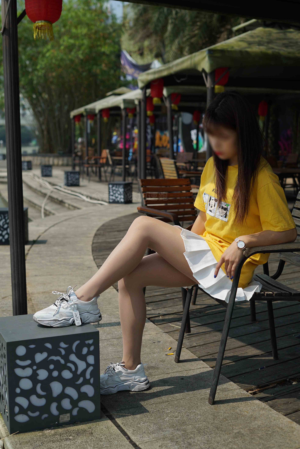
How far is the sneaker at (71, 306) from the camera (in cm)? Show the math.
Opposite edges: (33, 316), (100, 311)
Real span across the line of sight ≈ 27.4 cm
Apparent span = √((100 − 33)² + (316 − 311)²) = 67 px
Focal length ≈ 620 px
Depth = focal length × real span ÷ apparent span = 620 × 27.4 ÷ 67 = 253.6 cm
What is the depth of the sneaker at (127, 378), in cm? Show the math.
Opposite edges: (100, 381), (147, 376)
Real span across the line of sight ≈ 19.6 cm
Apparent span = √((147 − 100)² + (381 − 376)²) = 47 px
Depth = focal length × real span ÷ apparent span = 620 × 19.6 ÷ 47 = 258.6 cm
